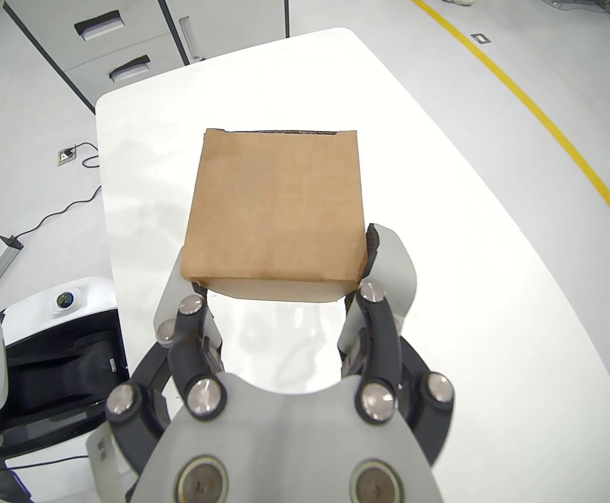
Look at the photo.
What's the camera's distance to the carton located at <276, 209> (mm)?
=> Depth: 104 mm.
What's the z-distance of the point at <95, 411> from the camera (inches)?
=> Depth: 23.8 in.
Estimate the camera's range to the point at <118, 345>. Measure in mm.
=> The point at <118, 345> sits about 724 mm away.
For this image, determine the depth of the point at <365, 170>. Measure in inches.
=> Depth: 15.2 in.
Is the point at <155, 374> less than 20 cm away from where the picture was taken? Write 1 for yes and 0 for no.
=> 1
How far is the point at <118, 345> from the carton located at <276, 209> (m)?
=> Somewhere around 0.912 m.
